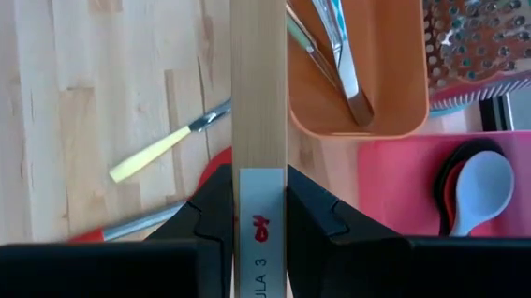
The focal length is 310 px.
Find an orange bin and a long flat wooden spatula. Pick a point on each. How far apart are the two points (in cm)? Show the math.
Orange bin: at (358, 64), depth ≈ 38.6 cm
Long flat wooden spatula: at (259, 54), depth ≈ 8.7 cm
Gap across the image ≈ 16.5 cm
Depth gap = 38.6 - 8.7 = 29.9 cm
Total distance = √(gap across the image² + depth gap²) = √(16.5² + 29.9²) = 34.2 cm
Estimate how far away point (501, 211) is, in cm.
33.6
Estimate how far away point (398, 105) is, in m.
0.347
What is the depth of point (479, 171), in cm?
35.1
